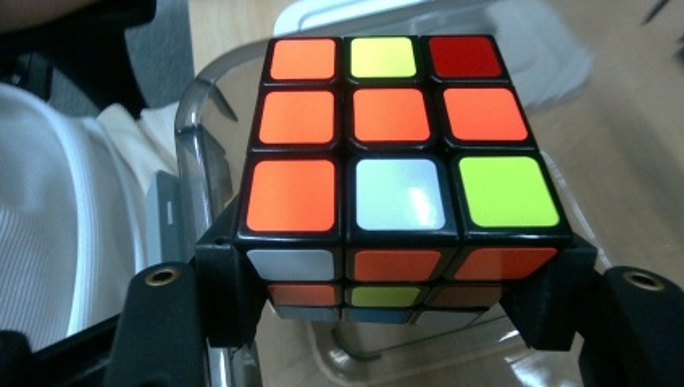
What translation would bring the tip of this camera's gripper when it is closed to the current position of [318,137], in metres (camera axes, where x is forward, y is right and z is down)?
(-0.037, -0.014, -0.018)

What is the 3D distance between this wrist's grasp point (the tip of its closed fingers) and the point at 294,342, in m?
0.14

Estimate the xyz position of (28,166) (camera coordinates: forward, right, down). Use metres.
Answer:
(0.267, -0.240, -0.020)

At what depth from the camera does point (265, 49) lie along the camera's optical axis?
0.15 m

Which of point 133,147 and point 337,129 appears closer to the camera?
point 337,129

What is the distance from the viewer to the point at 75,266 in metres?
0.25

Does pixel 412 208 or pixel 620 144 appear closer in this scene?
pixel 412 208

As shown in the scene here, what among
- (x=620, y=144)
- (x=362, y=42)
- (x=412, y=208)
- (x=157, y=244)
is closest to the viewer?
(x=412, y=208)

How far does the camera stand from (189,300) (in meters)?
0.06

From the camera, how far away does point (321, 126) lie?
0.254 feet

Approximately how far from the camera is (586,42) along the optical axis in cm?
30.6

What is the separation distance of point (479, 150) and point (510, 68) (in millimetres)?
270

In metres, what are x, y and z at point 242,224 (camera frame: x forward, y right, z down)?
(0.067, -0.019, 0.006)

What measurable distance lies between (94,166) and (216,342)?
288 millimetres

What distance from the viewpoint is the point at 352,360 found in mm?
213

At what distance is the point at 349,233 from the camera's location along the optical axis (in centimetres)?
6.5

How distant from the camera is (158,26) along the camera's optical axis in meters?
1.50

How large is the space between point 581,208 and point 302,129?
0.815ft

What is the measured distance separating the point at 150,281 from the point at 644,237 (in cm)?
29.8

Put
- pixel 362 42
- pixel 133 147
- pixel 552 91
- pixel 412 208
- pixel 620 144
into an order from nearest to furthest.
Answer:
pixel 412 208
pixel 362 42
pixel 620 144
pixel 552 91
pixel 133 147

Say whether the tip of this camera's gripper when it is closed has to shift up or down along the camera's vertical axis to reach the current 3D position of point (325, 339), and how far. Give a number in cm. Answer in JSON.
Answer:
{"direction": "down", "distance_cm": 8.5}

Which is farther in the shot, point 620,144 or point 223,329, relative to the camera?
point 620,144

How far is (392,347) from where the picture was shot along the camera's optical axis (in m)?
0.21

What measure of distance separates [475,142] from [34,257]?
29.1 cm

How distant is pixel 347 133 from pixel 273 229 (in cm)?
2.6

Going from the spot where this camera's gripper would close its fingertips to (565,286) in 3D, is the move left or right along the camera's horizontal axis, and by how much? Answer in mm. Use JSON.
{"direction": "right", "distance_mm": 36}

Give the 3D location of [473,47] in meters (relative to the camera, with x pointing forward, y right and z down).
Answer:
(0.090, 0.034, -0.038)
